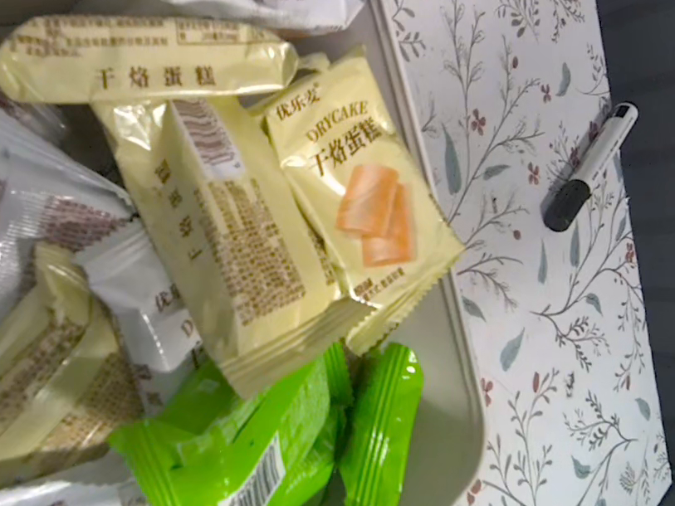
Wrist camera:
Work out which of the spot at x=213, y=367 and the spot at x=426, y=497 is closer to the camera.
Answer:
the spot at x=213, y=367
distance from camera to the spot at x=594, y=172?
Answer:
about 0.393 m
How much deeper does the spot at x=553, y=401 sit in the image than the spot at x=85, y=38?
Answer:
about 0.254 m
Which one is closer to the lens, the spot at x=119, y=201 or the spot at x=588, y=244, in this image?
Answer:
the spot at x=119, y=201
